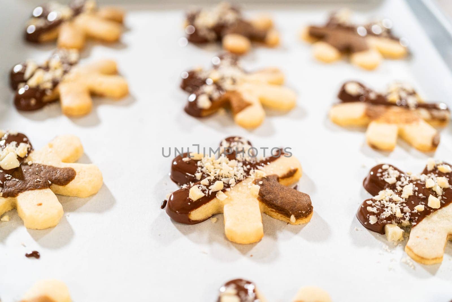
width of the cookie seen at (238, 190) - 7.3 cm
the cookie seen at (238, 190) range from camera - 35.7 cm
